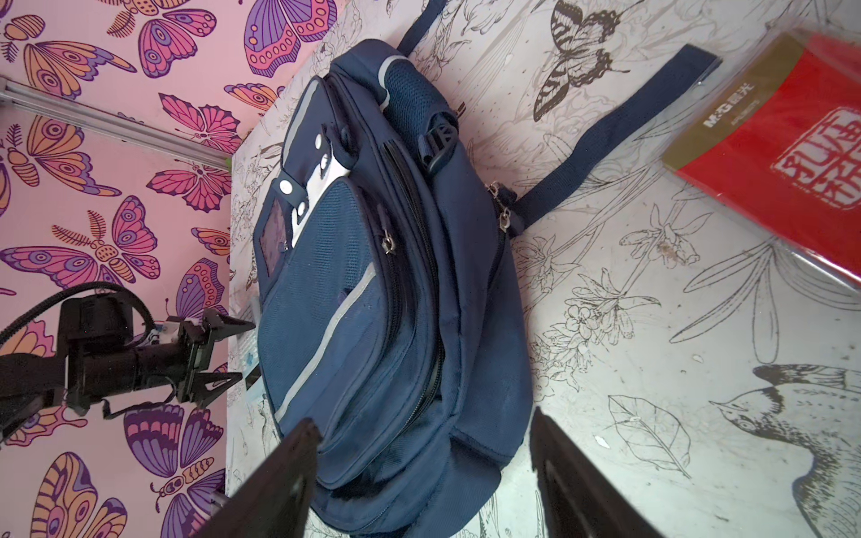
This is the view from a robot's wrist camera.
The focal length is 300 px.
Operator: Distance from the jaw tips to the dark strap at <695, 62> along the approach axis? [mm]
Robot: About 154mm
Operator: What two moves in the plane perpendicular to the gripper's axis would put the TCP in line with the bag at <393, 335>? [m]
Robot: 0.016m to the left, 0.034m down
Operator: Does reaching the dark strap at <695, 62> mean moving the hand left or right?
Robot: Right
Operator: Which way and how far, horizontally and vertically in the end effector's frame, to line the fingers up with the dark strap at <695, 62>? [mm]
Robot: 170mm to the right, 106mm up
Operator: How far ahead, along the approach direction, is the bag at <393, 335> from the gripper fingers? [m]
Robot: About 0.086m
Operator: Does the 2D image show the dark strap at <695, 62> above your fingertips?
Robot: Yes
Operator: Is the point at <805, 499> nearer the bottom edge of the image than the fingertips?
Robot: Yes
